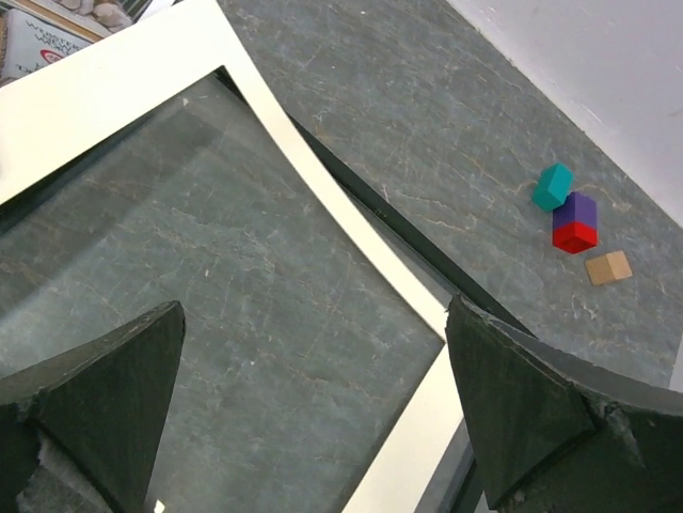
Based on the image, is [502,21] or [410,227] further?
[502,21]

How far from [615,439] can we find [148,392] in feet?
0.33

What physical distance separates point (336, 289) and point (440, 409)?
0.14 meters

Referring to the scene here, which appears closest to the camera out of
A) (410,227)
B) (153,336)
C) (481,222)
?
(153,336)

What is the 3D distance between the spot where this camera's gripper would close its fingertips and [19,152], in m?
0.21

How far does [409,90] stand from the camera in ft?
1.70

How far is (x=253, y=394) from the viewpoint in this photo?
1.149 feet

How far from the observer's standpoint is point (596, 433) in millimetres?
71

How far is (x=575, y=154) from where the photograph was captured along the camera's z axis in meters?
0.60

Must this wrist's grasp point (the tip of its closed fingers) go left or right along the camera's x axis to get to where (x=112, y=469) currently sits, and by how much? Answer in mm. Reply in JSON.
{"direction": "left", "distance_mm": 39}

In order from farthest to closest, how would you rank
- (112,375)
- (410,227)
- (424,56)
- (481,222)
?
(424,56) → (481,222) → (410,227) → (112,375)

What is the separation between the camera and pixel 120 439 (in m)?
0.10

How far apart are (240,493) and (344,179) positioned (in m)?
0.28

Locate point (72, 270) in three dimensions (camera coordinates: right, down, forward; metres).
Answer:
(-0.197, 0.011, 0.326)

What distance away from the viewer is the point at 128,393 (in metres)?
0.10

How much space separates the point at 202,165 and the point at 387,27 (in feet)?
0.96

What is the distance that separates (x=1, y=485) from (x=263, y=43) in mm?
466

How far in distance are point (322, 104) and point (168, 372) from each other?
383mm

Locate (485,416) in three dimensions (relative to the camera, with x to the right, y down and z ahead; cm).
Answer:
(3.5, 4.0, 11.6)

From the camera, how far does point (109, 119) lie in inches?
11.39

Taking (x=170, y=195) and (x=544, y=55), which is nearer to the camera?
(x=170, y=195)

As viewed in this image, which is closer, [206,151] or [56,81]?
[56,81]

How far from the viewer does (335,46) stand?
0.49 meters

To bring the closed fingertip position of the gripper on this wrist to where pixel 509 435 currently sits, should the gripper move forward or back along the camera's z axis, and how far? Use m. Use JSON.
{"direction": "back", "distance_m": 0.048}

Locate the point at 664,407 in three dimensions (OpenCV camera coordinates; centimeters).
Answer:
(4.4, 2.1, 6.5)

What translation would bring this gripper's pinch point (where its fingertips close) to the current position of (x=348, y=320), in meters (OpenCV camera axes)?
(0.015, 0.038, 0.253)

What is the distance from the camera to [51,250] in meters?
0.32
